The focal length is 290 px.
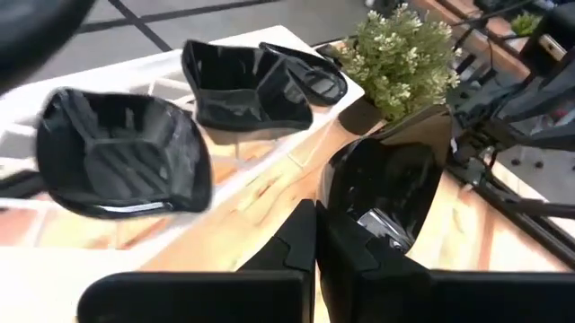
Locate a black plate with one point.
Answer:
[395,192]

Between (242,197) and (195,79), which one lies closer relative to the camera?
(195,79)

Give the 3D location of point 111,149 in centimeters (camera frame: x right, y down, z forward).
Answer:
(-10.6, -0.9, 17.2)

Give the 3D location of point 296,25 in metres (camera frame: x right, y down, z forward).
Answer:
(0.063, -1.329, 2.769)

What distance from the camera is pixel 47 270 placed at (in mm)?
142

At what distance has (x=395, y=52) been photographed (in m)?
0.416

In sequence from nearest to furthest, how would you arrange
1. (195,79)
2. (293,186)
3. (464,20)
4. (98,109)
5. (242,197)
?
(98,109), (195,79), (242,197), (293,186), (464,20)

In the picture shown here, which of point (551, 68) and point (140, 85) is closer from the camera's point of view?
point (140, 85)

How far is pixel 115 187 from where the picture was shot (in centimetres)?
15.9

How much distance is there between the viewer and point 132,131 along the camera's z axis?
7.14 inches

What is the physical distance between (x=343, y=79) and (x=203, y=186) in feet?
0.702

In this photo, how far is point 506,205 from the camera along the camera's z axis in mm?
589

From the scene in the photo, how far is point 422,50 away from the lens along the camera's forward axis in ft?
1.376

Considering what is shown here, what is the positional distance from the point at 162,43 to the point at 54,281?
2.073 metres

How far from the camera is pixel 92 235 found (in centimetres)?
29.8

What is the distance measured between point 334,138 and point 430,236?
233 mm

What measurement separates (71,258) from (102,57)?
1.868 metres

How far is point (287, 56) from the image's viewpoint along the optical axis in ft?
0.941
